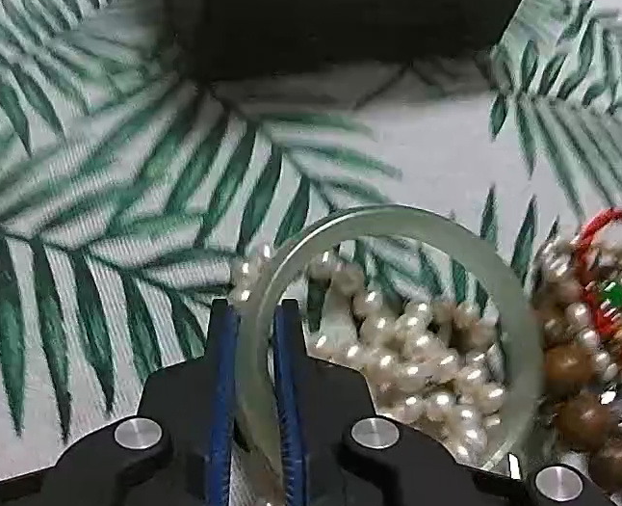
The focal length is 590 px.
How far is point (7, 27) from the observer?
17.8cm

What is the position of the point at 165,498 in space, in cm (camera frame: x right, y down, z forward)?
(-1.9, 3.4, 7.5)

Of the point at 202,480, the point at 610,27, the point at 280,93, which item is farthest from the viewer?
the point at 610,27

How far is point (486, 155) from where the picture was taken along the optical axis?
7.73 inches

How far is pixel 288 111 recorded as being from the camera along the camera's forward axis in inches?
7.31

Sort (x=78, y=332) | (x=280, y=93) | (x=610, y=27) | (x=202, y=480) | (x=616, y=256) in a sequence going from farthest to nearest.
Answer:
(x=610, y=27) → (x=280, y=93) → (x=616, y=256) → (x=78, y=332) → (x=202, y=480)

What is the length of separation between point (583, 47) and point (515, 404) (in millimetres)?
197

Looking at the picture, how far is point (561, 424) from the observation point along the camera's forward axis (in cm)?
12.9

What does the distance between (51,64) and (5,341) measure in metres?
0.097

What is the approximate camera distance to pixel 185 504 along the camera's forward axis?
0.244 feet

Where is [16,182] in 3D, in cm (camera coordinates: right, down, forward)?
(-8.2, -1.8, 15.0)

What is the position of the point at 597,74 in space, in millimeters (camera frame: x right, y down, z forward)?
(134, -77, 241)

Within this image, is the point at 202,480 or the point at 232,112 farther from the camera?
the point at 232,112

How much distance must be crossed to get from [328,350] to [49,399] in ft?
0.222

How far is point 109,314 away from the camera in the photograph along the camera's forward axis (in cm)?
13.9

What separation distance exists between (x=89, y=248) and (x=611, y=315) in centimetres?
14.1

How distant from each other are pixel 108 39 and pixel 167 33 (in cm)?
2.1

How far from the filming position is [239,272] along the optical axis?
15.1cm

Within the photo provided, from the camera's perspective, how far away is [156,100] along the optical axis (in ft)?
0.578

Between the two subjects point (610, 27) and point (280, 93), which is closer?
point (280, 93)

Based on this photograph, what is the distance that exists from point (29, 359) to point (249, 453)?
56mm

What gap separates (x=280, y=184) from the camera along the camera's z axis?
170mm

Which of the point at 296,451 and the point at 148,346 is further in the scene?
the point at 148,346
